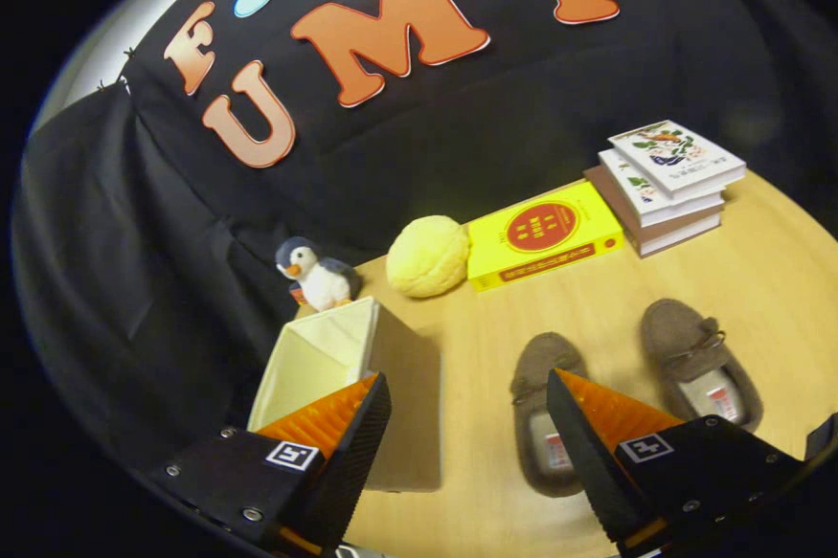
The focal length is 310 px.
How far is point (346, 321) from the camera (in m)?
0.39
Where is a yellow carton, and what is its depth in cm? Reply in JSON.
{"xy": [554, 231], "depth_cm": 49.5}
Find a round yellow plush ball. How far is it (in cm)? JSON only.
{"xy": [430, 250], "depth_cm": 50.2}
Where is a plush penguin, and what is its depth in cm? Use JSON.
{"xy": [328, 279], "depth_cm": 61.9}
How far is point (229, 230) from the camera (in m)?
0.83
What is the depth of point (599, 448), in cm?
7.1
